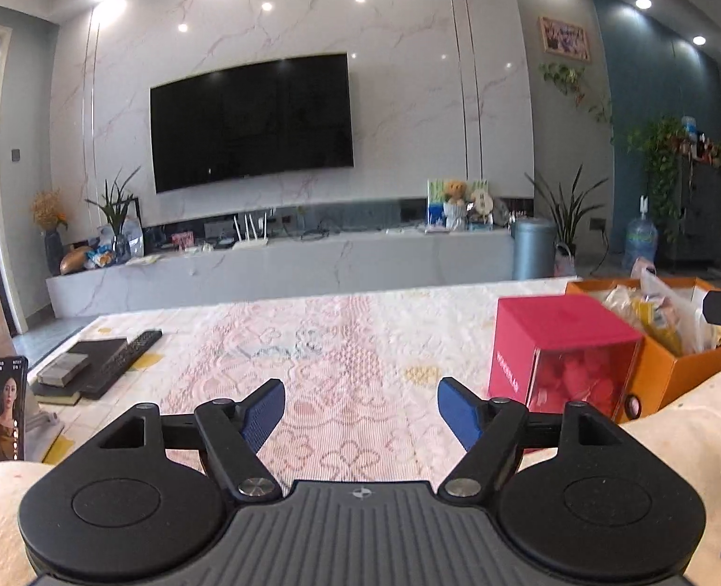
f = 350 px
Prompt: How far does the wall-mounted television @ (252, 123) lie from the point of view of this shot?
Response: 171 cm.

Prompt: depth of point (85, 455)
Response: 6 cm.

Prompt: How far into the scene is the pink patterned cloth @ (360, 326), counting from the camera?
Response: 57 cm.

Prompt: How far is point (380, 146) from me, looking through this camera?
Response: 188 cm.

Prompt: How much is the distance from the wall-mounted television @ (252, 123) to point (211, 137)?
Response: 25 cm.

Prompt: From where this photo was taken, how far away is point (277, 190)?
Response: 193 cm.

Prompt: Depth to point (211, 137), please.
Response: 171 cm.

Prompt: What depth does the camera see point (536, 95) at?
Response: 182 cm.

